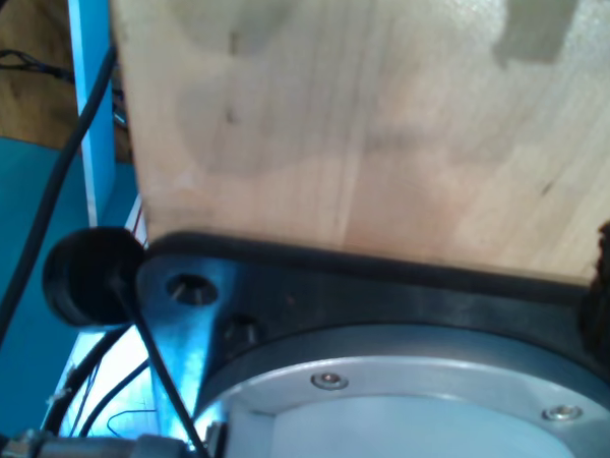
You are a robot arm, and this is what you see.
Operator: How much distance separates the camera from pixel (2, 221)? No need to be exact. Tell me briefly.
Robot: 1274 mm.
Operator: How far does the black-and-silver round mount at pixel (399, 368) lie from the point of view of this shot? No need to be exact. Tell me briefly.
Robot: 136 mm from the camera.
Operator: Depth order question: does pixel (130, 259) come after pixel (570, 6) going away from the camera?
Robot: yes
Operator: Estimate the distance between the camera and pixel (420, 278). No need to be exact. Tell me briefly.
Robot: Looks like 128 mm.
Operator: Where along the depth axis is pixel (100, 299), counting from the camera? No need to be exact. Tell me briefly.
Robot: Depth: 138 mm.
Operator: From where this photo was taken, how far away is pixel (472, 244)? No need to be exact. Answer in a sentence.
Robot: I'd estimate 123 mm.
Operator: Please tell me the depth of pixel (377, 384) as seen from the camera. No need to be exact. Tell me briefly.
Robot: Estimated at 141 mm.
